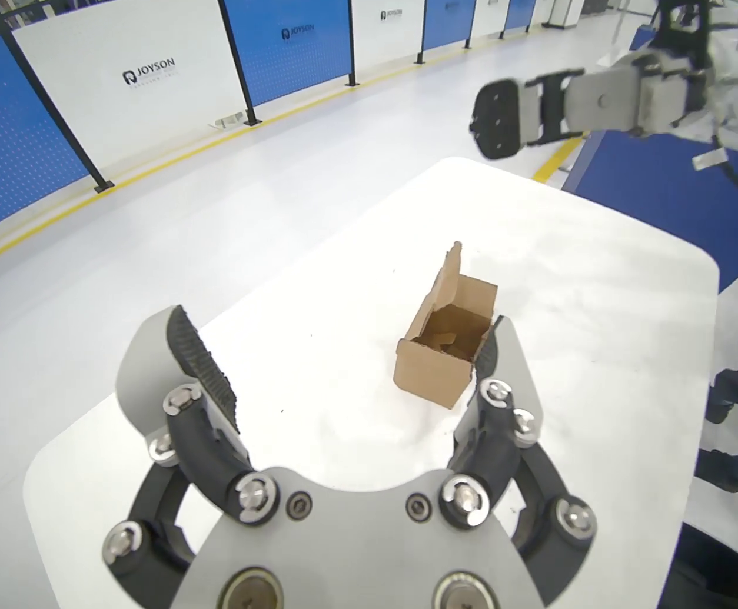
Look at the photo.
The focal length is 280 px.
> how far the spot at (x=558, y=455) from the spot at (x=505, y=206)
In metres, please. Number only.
0.47
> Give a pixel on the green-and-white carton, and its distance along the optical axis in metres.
not in the image
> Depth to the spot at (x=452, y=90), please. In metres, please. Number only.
2.98
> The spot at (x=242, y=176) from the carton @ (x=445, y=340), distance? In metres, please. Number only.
2.15
